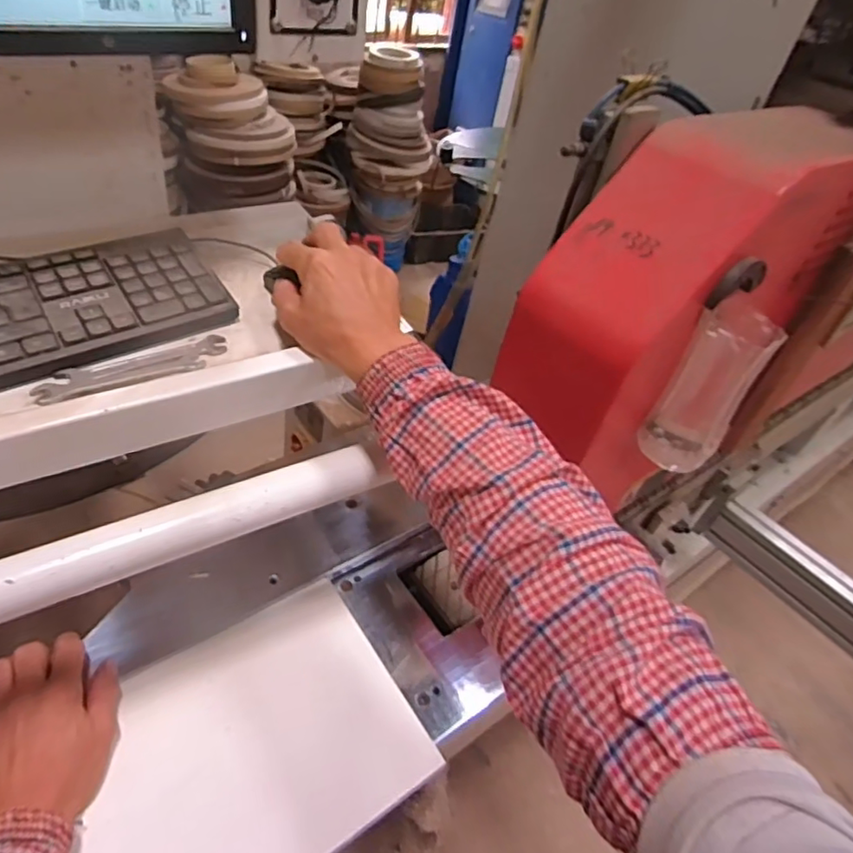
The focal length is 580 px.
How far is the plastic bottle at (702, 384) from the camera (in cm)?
51.0
